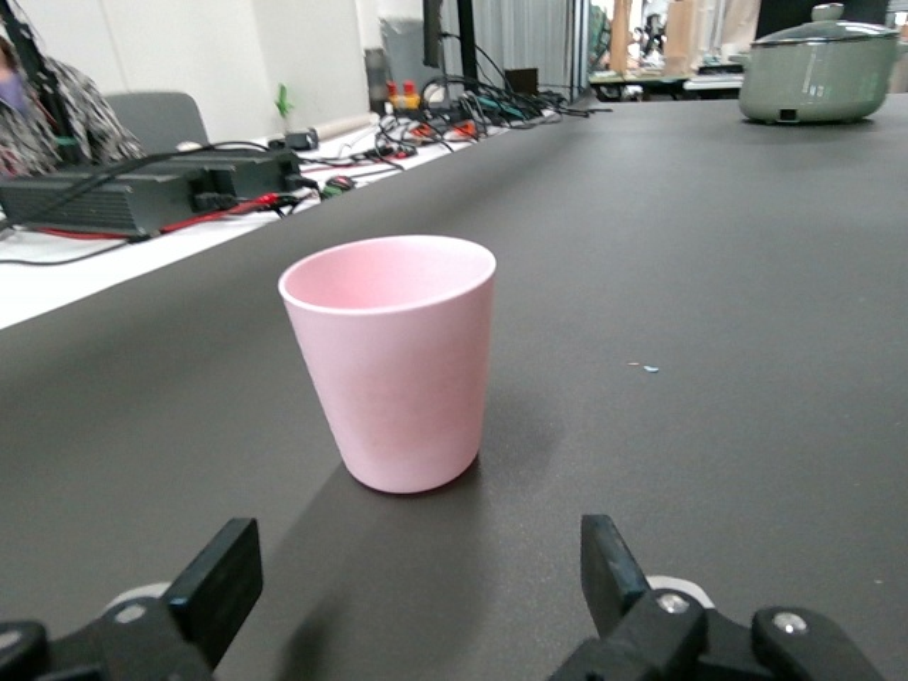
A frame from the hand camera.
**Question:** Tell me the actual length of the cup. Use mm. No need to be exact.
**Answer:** 100

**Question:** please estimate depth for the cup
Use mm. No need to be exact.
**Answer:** 162

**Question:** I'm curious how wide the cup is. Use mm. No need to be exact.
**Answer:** 64

